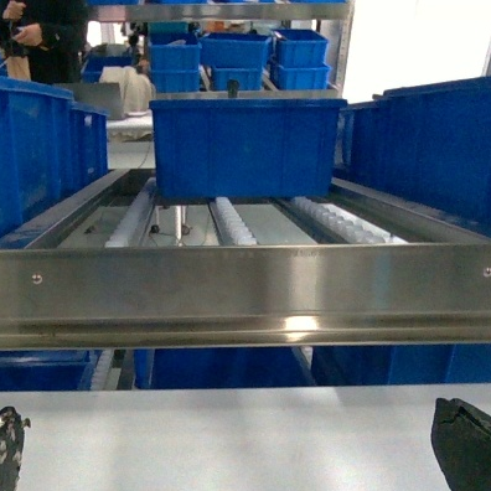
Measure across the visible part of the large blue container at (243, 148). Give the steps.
Physical size ≈ 31.9 cm
Endpoints: (156, 149), (334, 147)
Size in pixels = √((334 - 156)² + (149 - 147)²) = 178 px
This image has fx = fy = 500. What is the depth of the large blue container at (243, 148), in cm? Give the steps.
Distance = focal length × physical size / size in pixels = 500 × 31.9 / 178 = 89.6 cm
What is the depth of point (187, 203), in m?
0.976
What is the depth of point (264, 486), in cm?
43.3
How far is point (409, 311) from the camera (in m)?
0.471
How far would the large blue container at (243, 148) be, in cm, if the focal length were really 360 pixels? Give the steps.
Distance = focal length × physical size / size in pixels = 360 × 31.9 / 178 = 64.5 cm
